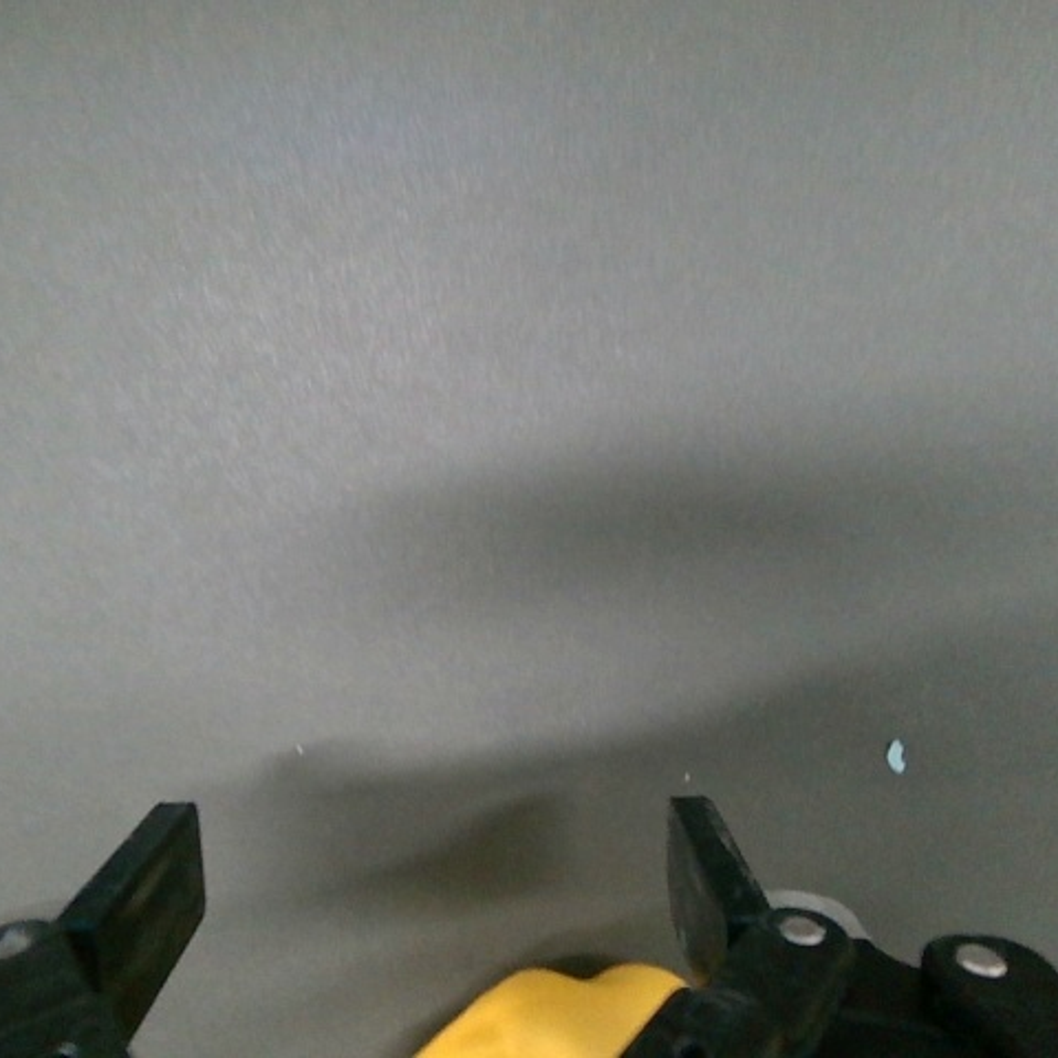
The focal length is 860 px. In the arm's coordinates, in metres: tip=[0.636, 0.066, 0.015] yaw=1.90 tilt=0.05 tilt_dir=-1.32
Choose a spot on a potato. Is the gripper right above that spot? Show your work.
Potato: at (563, 1017)
Spot straight below the gripper: (449, 815)
Offset right in the picture ≈ 0.023 m
Offset up in the picture ≈ -0.031 m
Picture right, in the arm's axes = (cos(yaw), sin(yaw)) = (cos(1.90), sin(1.90)) = (-0.323, 0.946)
Picture up, in the arm's axes = (-sin(yaw), cos(yaw)) = (-0.946, -0.323)
Move = offset right × picture right + offset up × picture up = 0.023 × (-0.323, 0.946) + (-0.031) × (-0.946, -0.323) = (0.022, 0.032) m
New position = tip + move = (0.636, 0.066) + (0.022, 0.032) = (0.658, 0.098) m
Distance to move = √(0.022² + 0.032²) = 0.039 m
Lined up (within 0.02 m)? 0.039 ≥ 0.02, so no
